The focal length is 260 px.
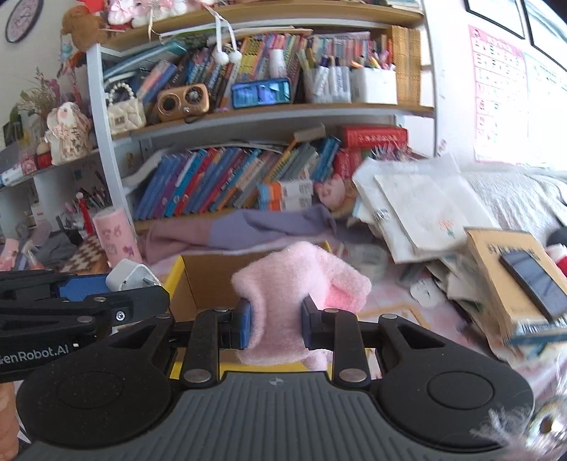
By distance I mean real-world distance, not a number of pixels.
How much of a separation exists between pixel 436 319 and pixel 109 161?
84.7 cm

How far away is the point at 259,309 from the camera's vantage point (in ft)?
0.411

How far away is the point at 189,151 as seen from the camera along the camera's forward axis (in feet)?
2.345

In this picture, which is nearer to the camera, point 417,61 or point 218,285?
point 218,285

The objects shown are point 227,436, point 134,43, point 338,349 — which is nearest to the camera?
point 227,436

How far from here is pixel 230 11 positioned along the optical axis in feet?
1.565

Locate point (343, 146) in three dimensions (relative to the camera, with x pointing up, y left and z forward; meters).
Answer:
(0.272, -0.214, 0.761)

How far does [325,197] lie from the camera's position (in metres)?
0.693

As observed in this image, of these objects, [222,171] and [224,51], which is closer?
[224,51]

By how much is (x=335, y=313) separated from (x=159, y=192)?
775 millimetres

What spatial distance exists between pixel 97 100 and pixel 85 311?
717 millimetres

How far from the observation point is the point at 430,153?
2.490 ft

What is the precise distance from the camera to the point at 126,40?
0.501 metres

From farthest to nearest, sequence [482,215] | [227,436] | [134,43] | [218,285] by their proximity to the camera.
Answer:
[134,43], [482,215], [218,285], [227,436]

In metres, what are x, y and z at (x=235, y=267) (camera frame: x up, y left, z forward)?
(-0.050, 0.061, 0.419)

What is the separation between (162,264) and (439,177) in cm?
75.2

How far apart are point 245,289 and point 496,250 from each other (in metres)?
0.445

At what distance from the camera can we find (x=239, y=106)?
61.9 cm

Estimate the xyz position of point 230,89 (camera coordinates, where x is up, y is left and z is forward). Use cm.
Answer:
(38.1, 11.3, 60.8)

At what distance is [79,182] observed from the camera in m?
0.910

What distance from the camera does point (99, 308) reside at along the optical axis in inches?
3.79

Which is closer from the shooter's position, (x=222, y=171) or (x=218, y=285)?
(x=218, y=285)

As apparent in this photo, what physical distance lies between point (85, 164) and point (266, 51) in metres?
0.858
